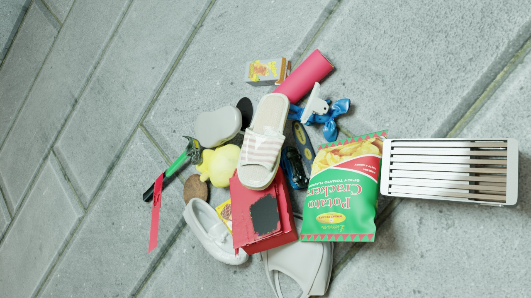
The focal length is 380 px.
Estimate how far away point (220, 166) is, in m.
1.07
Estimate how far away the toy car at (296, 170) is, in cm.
98.8
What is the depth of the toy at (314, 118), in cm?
96.7
